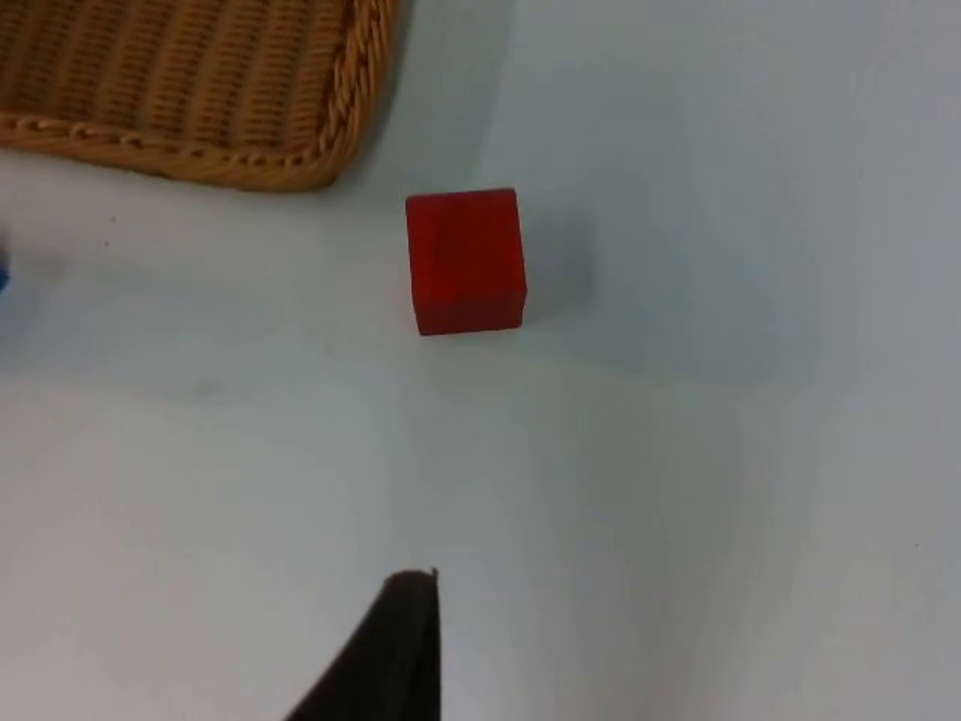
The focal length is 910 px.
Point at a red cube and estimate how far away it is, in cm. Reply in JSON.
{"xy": [467, 260], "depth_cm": 38.8}
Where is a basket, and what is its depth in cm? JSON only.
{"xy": [227, 135], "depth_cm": 44.7}
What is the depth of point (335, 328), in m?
0.430
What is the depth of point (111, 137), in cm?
38.8
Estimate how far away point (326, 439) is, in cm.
41.4
